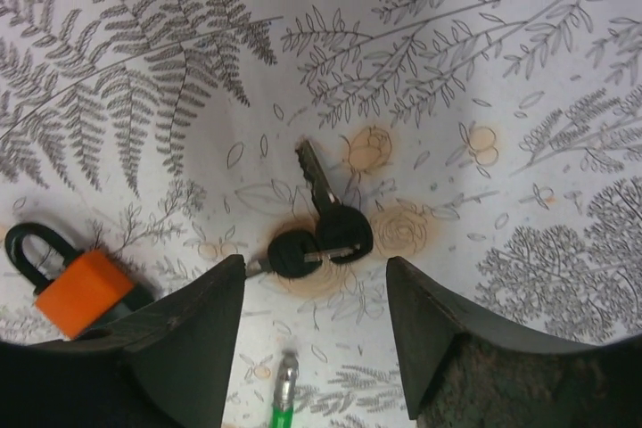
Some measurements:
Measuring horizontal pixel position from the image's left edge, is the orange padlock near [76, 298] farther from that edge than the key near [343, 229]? No
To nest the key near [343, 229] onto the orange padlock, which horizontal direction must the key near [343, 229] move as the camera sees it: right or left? Left
